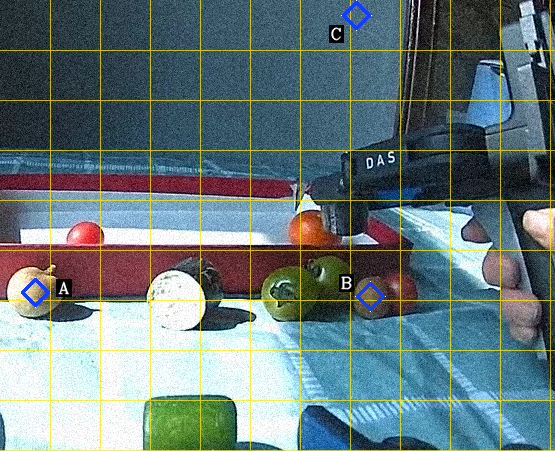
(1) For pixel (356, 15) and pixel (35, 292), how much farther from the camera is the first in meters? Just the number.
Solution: 1.07
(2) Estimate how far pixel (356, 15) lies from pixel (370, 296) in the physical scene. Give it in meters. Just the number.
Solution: 1.15
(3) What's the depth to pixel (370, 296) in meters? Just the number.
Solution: 0.35
